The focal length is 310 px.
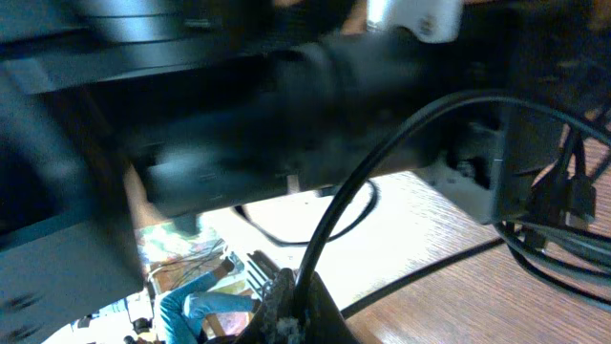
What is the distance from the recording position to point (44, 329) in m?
0.081

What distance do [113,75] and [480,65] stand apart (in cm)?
9.6

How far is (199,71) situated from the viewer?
0.088 metres

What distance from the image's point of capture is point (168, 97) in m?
0.086

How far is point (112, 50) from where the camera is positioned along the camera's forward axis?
0.065 m

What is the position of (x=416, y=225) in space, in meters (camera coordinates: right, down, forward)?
(0.093, 0.045, 0.253)

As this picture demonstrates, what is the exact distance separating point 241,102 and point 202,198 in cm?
3.2

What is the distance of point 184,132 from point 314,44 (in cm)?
4.9

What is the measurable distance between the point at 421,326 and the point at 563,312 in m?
0.112

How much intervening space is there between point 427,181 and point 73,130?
0.120m

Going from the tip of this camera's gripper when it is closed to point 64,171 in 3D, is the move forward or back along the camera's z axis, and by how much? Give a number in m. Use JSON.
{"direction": "back", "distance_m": 0.025}

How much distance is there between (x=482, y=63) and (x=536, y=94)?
1.6cm

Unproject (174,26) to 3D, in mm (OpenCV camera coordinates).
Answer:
(-27, -31, 65)

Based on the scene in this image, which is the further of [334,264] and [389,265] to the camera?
[334,264]

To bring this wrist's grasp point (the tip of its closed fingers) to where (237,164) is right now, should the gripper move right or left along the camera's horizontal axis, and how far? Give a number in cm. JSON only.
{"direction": "left", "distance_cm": 2.0}

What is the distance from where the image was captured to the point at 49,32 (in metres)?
0.062

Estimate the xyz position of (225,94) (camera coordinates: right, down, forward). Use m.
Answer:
(-0.023, -0.023, 0.091)

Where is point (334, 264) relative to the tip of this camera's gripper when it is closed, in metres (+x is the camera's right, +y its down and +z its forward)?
(0.037, 0.072, 0.261)

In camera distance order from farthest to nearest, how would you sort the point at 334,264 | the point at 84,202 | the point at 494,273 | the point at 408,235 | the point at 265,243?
the point at 265,243
the point at 334,264
the point at 408,235
the point at 494,273
the point at 84,202

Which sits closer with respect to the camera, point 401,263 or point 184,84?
point 184,84

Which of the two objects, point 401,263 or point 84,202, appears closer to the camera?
point 84,202

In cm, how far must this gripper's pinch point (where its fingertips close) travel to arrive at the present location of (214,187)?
4.0

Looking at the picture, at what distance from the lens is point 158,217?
0.330 feet

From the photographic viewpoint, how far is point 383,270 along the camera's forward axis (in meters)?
0.292

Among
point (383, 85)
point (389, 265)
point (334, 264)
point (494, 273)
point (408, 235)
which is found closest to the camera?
point (383, 85)

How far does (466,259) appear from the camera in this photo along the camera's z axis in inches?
8.68

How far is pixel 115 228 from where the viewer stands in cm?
7.8
